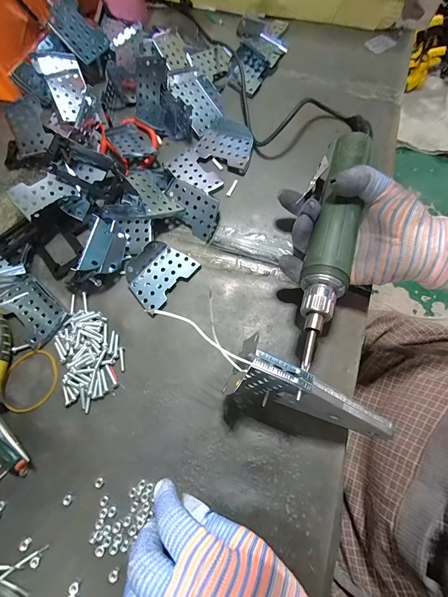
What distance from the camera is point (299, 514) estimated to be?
24.0 cm

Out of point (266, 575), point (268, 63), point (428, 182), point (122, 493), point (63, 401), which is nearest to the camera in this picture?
point (266, 575)

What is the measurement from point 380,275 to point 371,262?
0.57 inches

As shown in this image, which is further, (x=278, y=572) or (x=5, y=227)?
(x=5, y=227)

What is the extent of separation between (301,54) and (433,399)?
0.48 metres

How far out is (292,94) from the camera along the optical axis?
1.362ft

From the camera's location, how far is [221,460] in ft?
0.84

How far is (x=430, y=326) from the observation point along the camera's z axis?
429mm

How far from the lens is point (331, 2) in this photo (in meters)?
0.42

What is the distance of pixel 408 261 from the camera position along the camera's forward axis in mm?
248

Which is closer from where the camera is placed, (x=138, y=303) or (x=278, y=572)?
(x=278, y=572)

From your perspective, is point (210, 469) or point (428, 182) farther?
point (428, 182)

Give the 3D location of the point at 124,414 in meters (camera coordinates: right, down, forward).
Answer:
(-0.089, 0.104, 0.269)

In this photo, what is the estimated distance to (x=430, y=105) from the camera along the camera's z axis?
4.651ft

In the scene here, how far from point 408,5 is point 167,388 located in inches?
23.35

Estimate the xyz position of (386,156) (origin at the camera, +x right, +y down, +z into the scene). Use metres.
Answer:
(0.199, -0.173, 0.365)

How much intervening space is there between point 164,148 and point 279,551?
1.394 feet

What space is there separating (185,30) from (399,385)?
574 mm

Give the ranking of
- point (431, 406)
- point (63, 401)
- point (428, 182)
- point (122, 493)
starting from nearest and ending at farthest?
point (122, 493)
point (63, 401)
point (431, 406)
point (428, 182)

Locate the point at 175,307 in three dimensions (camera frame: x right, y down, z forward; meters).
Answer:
(-0.049, 0.009, 0.303)

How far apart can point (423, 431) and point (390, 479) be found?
5.9cm

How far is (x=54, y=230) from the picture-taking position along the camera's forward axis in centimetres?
33.8

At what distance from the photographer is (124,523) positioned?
24.0 cm
